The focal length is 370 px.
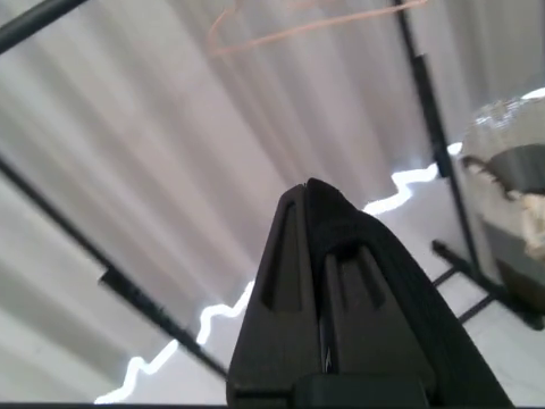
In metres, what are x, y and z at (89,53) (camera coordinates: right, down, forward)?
(-0.481, -0.396, 0.978)

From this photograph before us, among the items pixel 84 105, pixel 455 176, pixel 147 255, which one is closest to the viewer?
pixel 455 176

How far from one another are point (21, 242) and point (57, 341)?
412 millimetres

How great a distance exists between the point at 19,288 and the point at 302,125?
1080mm

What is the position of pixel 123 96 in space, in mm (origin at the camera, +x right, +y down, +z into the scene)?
(-426, -311, 1066)

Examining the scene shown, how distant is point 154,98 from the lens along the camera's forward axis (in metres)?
1.102

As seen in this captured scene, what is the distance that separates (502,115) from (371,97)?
17.54 inches

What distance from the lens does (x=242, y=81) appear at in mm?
1166

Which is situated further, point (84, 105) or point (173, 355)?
point (173, 355)

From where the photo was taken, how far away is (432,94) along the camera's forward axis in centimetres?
76.1

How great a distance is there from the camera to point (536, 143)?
100.8cm

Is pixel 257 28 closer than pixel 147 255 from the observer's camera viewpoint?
Yes

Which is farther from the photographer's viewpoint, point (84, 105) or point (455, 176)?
point (84, 105)

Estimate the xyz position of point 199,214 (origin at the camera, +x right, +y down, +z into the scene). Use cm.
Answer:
(-25.7, 3.5, 132.3)

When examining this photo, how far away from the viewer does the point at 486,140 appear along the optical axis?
1043mm

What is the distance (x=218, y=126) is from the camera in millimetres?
1202

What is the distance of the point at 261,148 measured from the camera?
1283mm

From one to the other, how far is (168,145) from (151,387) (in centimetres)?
92.4

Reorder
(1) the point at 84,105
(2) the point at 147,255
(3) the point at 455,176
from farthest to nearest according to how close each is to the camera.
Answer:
(2) the point at 147,255 → (1) the point at 84,105 → (3) the point at 455,176

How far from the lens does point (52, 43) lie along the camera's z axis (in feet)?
3.076

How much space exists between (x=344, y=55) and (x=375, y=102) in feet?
0.708

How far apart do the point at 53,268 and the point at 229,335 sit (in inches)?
26.05

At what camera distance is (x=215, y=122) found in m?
1.193
